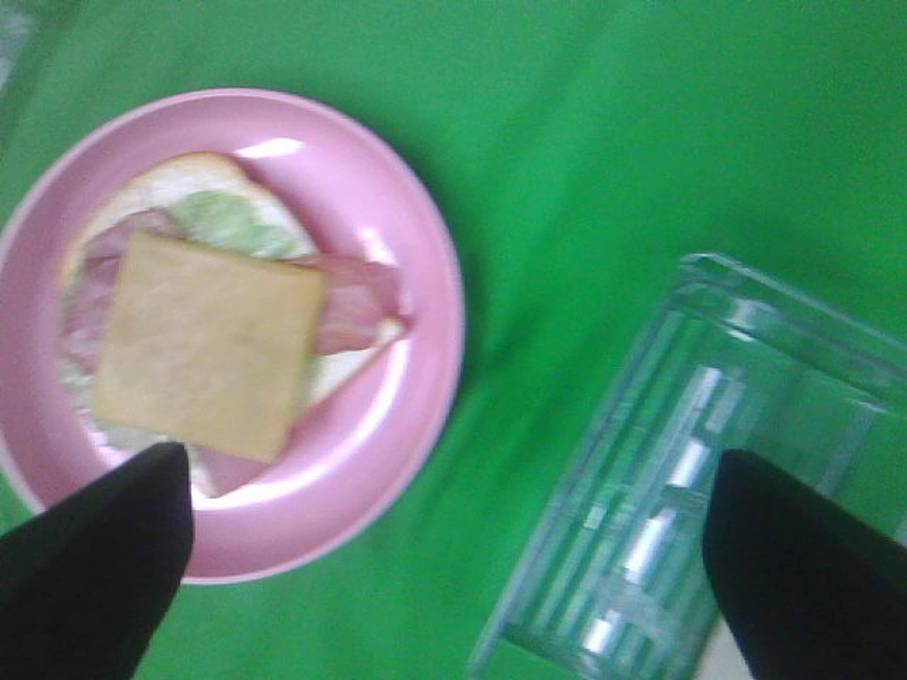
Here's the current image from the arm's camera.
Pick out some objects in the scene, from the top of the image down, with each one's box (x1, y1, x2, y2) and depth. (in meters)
sandwich: [58, 152, 407, 494], 0.300 m
clear glass container: [469, 254, 907, 680], 0.327 m

